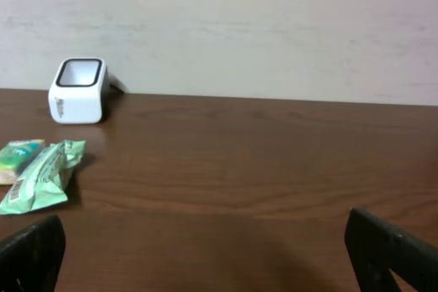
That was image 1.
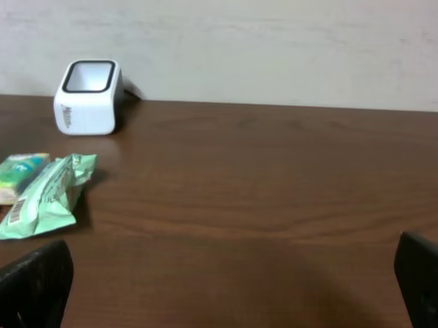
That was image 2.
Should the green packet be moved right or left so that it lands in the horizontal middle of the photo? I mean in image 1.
right
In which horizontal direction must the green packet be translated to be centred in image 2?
right
